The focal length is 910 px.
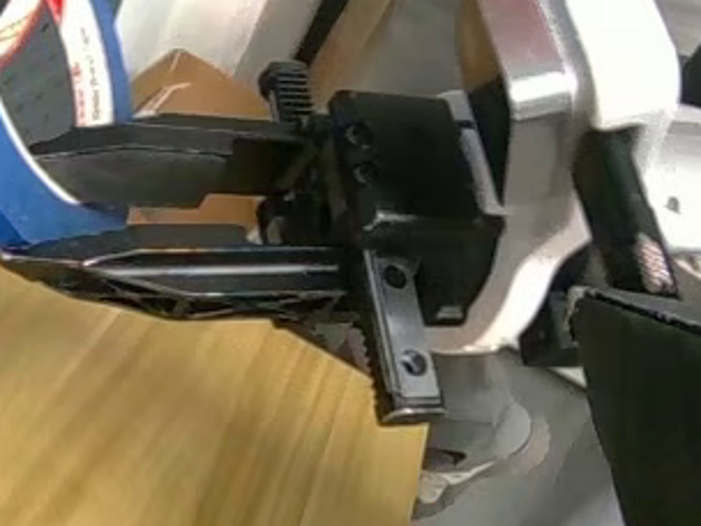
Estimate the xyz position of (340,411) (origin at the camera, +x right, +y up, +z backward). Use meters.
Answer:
(-0.007, -0.082, -0.508)

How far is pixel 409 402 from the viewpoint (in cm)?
18.6

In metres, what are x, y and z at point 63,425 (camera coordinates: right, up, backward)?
(-0.129, -0.074, -0.398)

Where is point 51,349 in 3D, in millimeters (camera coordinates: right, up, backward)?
(-145, -42, -428)

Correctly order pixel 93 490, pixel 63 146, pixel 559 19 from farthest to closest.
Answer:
pixel 93 490 → pixel 63 146 → pixel 559 19

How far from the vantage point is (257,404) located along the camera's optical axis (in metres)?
0.476

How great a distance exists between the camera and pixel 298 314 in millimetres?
212

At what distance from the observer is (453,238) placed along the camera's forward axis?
0.201m

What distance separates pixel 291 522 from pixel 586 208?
0.298 metres

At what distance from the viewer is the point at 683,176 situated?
227 mm

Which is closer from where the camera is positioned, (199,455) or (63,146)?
(63,146)

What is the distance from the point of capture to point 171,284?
0.183m

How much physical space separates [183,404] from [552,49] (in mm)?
329

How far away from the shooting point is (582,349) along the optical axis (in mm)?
114

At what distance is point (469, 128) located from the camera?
217 mm

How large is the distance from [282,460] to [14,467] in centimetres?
13.8

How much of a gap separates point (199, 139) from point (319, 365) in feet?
1.088

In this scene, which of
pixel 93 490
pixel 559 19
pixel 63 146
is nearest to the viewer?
pixel 559 19

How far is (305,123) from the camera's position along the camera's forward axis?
0.227 meters

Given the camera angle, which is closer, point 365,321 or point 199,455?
point 365,321

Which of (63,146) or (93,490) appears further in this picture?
(93,490)

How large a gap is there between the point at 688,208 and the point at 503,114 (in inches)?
3.08
